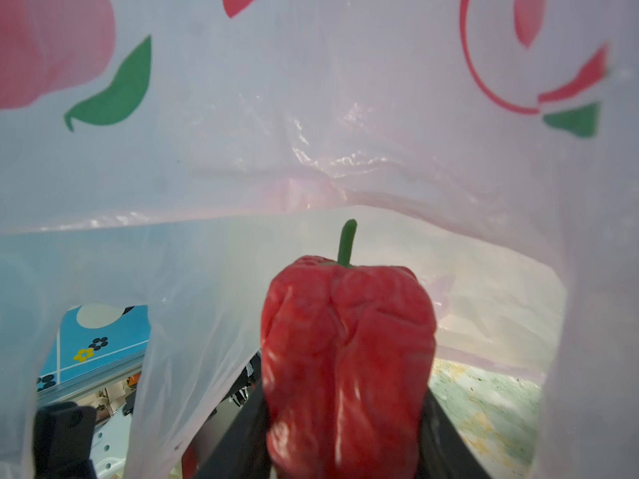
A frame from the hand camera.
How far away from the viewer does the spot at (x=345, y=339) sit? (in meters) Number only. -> 0.073
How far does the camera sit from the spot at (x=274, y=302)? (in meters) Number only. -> 0.079
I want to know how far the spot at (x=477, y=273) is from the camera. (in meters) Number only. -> 0.190
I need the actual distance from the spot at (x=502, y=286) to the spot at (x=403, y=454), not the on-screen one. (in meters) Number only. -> 0.156
